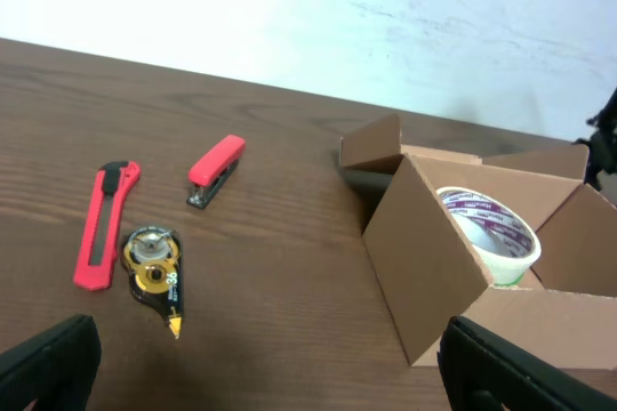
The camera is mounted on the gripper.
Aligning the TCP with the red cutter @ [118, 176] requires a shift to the left.
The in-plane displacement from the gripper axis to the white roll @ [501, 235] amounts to 20.0 cm to the right and 8.8 cm down.
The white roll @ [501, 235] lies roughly 29.7 cm from the fingertips.
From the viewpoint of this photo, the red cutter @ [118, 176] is 34.2 cm away.
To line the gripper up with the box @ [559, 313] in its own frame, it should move 19.0 cm to the right and 9.4 cm down.
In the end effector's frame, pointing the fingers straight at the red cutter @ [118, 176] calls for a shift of 13.7 cm to the left and 5.3 cm down.
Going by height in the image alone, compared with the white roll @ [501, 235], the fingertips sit lower.
